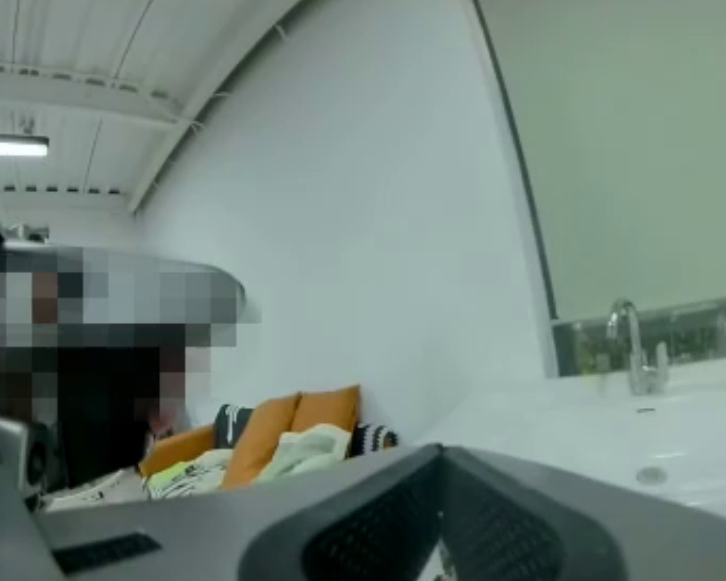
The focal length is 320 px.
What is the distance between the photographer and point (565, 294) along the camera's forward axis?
879 millimetres

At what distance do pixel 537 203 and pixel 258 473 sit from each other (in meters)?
1.443

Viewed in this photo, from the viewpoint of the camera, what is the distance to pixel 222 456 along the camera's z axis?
174.1 centimetres

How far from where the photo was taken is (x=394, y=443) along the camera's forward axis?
47.07 inches

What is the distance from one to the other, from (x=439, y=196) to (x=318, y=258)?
0.624 m

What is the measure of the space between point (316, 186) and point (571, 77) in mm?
1086

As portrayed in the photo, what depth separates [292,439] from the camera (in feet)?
3.931

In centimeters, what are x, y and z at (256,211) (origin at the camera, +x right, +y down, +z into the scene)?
(-58.1, -41.6, 173.6)

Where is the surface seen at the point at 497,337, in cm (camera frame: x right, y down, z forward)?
(39.2, 14.3, 88.5)

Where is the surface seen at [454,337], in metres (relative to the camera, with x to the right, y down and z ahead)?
(0.287, 0.152, 0.985)

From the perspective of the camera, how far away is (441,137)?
3.161ft

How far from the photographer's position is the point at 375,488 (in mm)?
81

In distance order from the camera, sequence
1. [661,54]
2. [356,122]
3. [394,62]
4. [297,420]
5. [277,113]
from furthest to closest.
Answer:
[277,113] → [297,420] → [356,122] → [394,62] → [661,54]

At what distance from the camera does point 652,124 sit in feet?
2.093

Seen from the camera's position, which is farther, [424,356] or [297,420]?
[297,420]

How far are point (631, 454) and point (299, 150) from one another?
5.366ft

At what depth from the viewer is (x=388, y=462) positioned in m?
0.097

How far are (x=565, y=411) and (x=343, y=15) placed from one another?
180.2 centimetres

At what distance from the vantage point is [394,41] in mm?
1070

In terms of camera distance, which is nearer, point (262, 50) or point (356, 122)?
point (356, 122)

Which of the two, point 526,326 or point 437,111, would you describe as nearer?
point 526,326

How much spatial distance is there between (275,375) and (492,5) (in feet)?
6.560

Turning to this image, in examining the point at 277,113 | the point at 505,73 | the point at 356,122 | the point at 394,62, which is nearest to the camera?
the point at 505,73
